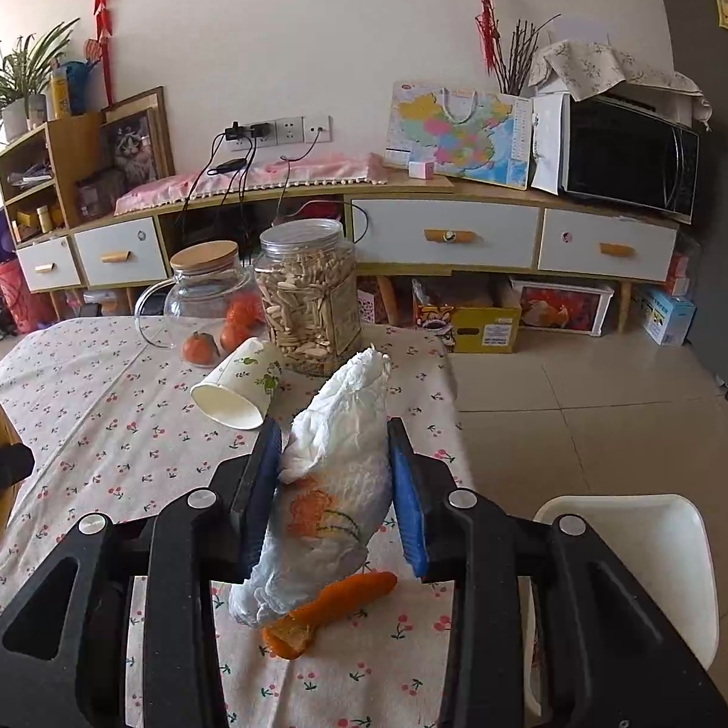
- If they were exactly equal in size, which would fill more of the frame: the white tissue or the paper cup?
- the white tissue
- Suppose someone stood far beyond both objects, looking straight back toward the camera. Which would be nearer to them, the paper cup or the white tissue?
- the paper cup
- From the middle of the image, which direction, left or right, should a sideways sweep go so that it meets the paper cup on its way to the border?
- left
